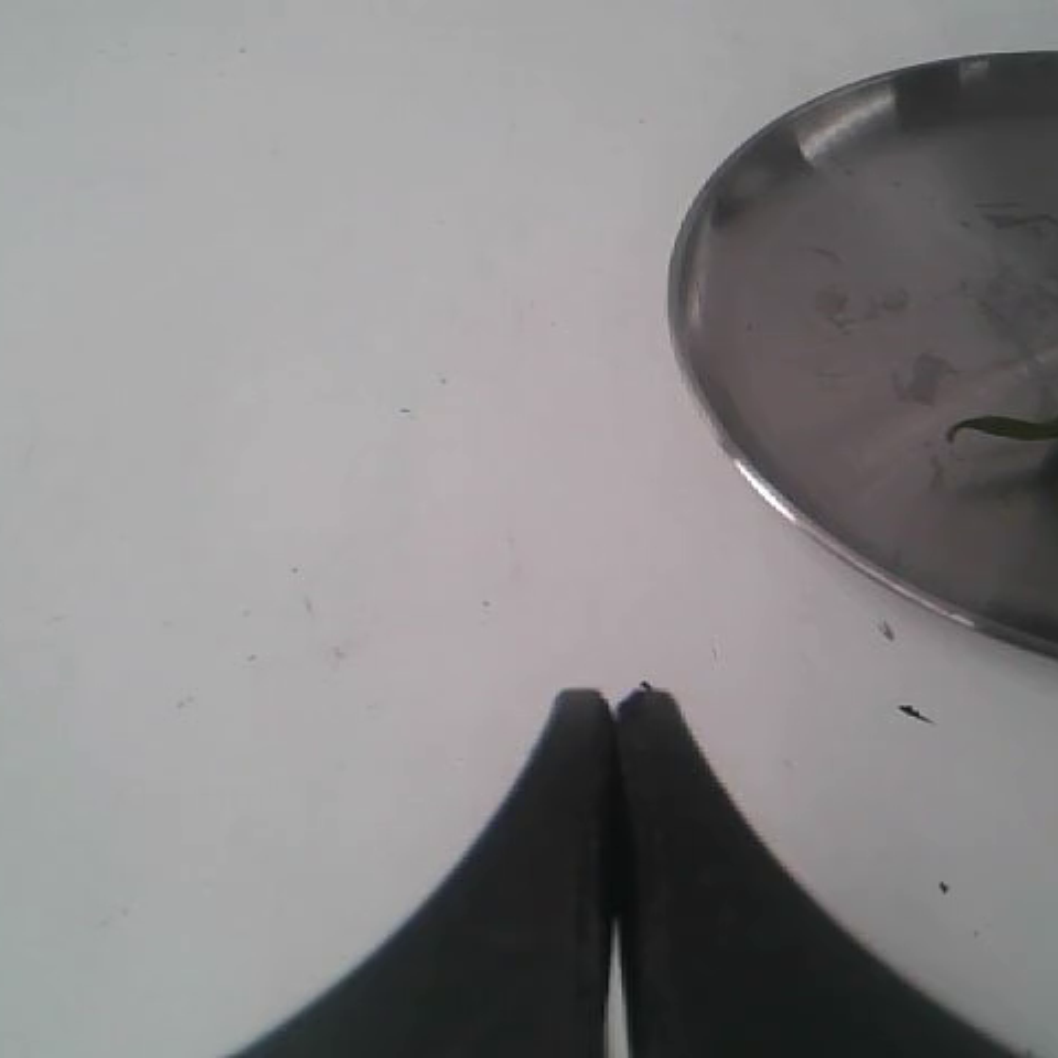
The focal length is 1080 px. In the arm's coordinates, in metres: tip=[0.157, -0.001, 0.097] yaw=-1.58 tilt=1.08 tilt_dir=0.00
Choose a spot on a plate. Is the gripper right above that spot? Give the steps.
Plate: at (891, 289)
Where the gripper would land: (623, 1024)
Error right in the picture ≈ 0.084 m
Error up in the picture ≈ 0.206 m
Picture right, in the arm's axes = (cos(yaw), sin(yaw)) = (cos(-1.58), sin(-1.58)) = (-0.009, -1.000)
Picture up, in the arm's axes = (-sin(yaw), cos(yaw)) = (1.000, -0.009)
Move = error right · picture right + error up · picture up = 0.084 · (-0.009, -1.000) + 0.206 · (1.000, -0.009) = (0.205, -0.086) m
Target = tip + move = (0.157, -0.001) + (0.205, -0.086) = (0.362, -0.087) m
Length of the move = √(0.205² + (-0.086)²) = 0.222 m
Lined up (within 0.02 m)? 0.222 ≥ 0.02, so no
